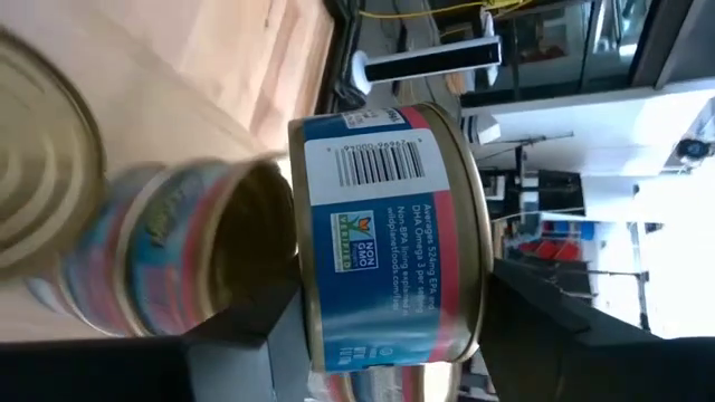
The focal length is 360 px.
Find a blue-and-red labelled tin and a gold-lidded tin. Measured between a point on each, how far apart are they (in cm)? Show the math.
Blue-and-red labelled tin: pixel (87, 266), depth ≈ 13.6 cm
Gold-lidded tin: pixel (50, 146), depth ≈ 12.5 cm
Offset across the image ≈ 4.4 cm
Depth offset = 13.6 - 12.5 = 1.1 cm
Total distance = √(offset across the image² + depth offset²) = √(4.4² + 1.1²) = 4.5 cm
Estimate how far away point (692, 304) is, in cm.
348.3
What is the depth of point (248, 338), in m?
0.057
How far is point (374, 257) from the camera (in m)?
0.081
